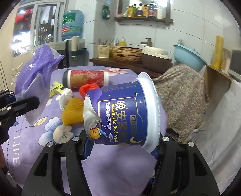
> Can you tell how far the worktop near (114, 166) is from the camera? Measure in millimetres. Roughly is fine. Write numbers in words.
one hundred forty millimetres
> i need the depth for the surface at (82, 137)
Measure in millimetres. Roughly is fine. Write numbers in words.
seventy-four millimetres
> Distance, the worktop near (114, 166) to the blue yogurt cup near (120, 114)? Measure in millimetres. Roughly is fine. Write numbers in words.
one hundred forty-one millimetres
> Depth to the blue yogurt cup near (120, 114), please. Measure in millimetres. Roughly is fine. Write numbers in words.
sixty-one millimetres
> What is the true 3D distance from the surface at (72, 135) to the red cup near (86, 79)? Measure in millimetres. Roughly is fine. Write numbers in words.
two hundred eight millimetres
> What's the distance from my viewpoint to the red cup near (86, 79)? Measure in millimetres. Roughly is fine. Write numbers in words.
three hundred twenty millimetres
